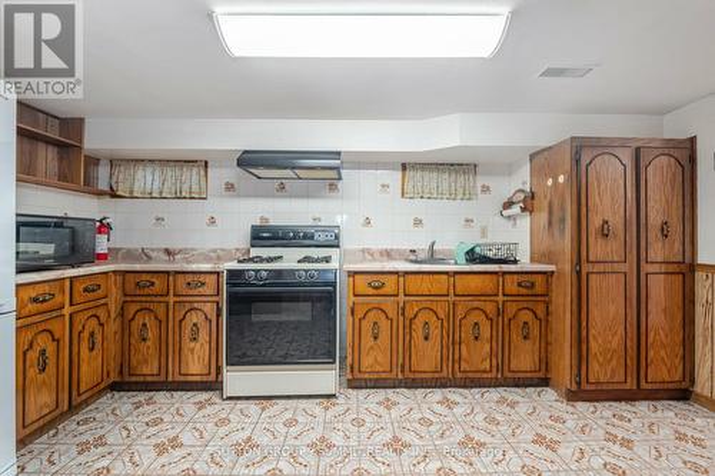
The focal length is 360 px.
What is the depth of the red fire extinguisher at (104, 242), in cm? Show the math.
Endpoints: (104, 216), (102, 261)
True span ≈ 37.4 cm
Apparent span = √((104 - 102)² + (261 - 216)²) = 45 px
Depth = focal length × true span / apparent span = 360 × 37.4 / 45 = 299.2 cm
